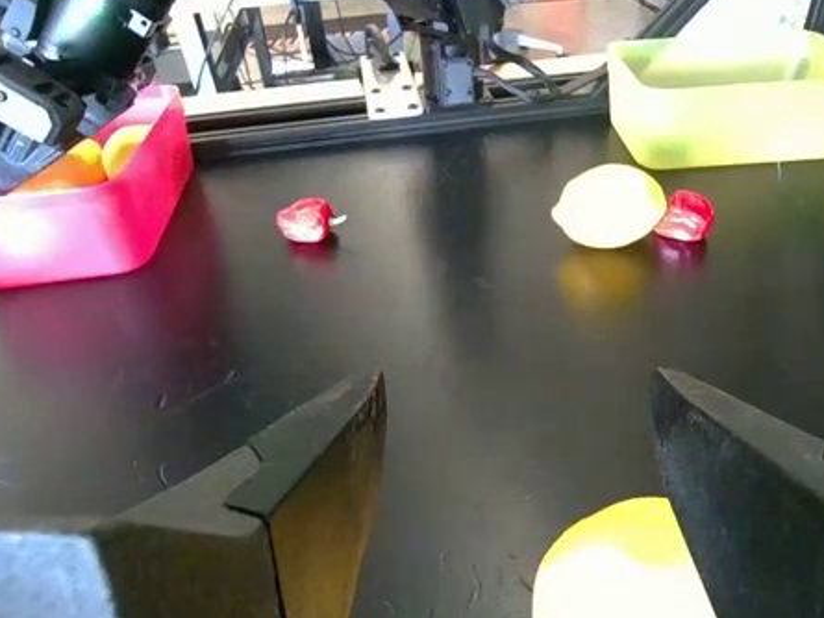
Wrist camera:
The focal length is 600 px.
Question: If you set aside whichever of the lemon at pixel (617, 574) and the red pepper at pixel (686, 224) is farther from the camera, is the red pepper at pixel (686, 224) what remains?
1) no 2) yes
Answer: 1)

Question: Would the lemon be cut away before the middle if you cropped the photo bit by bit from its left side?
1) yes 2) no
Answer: 2)

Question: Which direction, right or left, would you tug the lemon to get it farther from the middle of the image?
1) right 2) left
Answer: 1)

